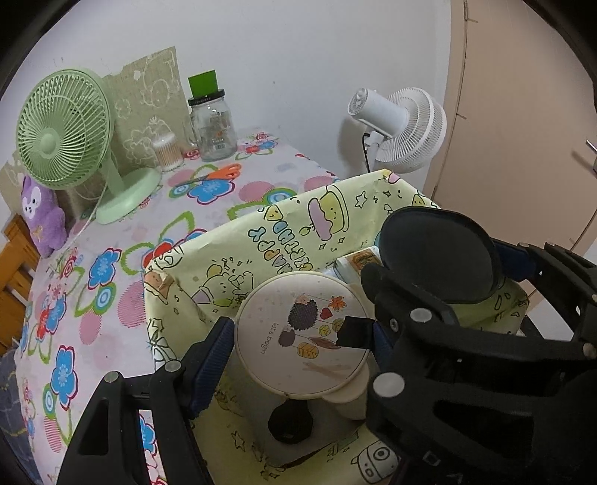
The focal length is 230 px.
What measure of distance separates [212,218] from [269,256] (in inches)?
6.89

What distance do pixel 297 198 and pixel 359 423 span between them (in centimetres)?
16.7

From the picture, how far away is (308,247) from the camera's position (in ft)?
0.577

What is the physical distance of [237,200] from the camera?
0.316 m

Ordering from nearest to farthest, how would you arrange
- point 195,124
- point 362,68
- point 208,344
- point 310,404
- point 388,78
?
1. point 208,344
2. point 310,404
3. point 195,124
4. point 362,68
5. point 388,78

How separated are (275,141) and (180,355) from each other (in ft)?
1.521

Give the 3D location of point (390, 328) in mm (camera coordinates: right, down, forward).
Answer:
(33, 25, 77)

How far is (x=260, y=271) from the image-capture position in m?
0.165

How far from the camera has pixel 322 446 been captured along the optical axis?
125 millimetres

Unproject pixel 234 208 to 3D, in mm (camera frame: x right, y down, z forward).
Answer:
(-93, -72, 303)

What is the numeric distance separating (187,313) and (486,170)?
1140 mm

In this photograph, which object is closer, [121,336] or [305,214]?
[305,214]

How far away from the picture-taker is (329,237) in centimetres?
18.0

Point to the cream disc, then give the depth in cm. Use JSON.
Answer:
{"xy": [299, 336], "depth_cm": 11.2}

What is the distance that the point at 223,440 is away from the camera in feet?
0.264

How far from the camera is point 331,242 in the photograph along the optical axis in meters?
0.185

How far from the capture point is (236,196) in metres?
0.323

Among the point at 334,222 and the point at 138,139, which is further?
the point at 138,139
